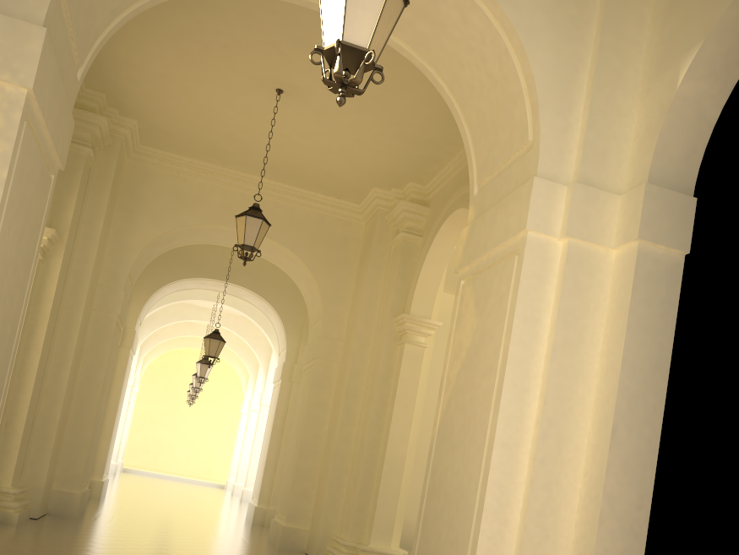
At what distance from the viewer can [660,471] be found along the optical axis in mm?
5152

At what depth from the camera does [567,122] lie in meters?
6.09

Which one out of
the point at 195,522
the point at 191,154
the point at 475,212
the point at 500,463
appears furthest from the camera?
the point at 195,522

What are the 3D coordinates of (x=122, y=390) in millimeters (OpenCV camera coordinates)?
(-5799, 2636, 17152)

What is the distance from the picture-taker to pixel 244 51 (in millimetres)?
10080

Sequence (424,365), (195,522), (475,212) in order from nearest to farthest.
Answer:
(475,212)
(424,365)
(195,522)

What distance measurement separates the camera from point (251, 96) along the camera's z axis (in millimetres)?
11200

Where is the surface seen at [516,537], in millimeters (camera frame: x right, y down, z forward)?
(1091, 1909, 5241)

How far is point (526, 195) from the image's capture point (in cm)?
591

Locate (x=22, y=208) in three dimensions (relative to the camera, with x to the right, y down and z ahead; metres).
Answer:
(-2.46, -0.48, 5.40)

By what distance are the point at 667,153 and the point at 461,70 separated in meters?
2.08

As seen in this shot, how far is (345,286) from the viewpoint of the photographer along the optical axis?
14.2 meters

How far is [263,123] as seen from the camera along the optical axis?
39.2 ft

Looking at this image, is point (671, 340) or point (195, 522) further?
point (195, 522)

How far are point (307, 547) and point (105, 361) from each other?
15.9 feet

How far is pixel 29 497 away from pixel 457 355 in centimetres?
806

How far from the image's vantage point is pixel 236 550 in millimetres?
11577

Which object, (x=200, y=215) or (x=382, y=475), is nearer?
(x=382, y=475)

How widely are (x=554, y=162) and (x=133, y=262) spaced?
9.29 metres

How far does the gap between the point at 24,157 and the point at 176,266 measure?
13.0 meters

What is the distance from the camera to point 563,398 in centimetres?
547

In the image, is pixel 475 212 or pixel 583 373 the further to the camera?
pixel 475 212

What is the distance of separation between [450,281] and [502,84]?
12217 mm
